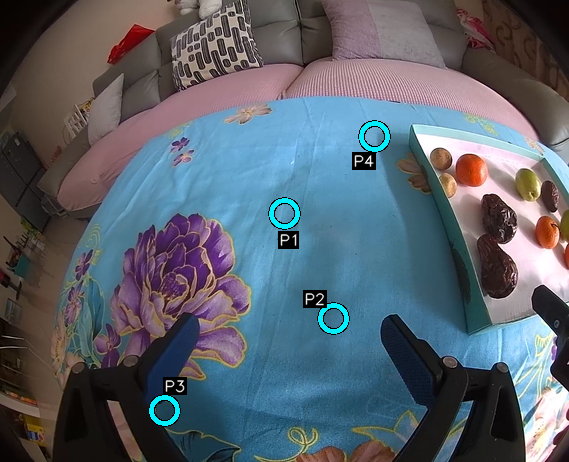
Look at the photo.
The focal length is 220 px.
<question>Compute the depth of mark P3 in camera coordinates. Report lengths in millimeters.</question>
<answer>119</answer>
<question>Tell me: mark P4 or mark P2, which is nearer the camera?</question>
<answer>mark P2</answer>
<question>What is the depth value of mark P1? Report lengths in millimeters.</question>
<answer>197</answer>
